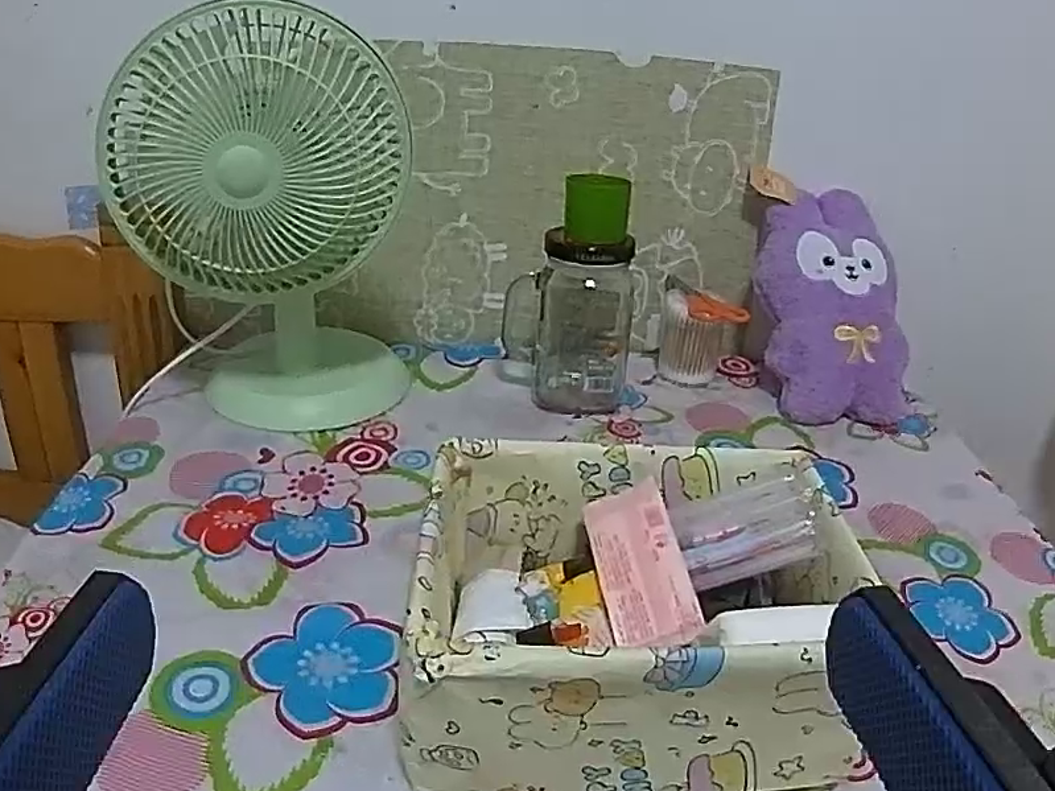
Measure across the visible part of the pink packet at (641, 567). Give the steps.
Actual size ≈ 3.9 cm
Edges: (599, 579), (683, 556)
Apparent size = √((683 − 599)² + (579 − 556)²) = 87 px
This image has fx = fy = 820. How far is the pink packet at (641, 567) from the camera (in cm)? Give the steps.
Distance from the camera = focal length × actual size ÷ apparent size = 820 × 3.9 ÷ 87 = 36.8 cm
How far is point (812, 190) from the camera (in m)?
0.72
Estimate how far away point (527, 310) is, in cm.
74.2
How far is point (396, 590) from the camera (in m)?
0.44
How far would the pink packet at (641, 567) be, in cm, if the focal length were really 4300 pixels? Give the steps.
Distance from the camera = focal length × actual size ÷ apparent size = 4300 × 3.9 ÷ 87 = 192.8 cm
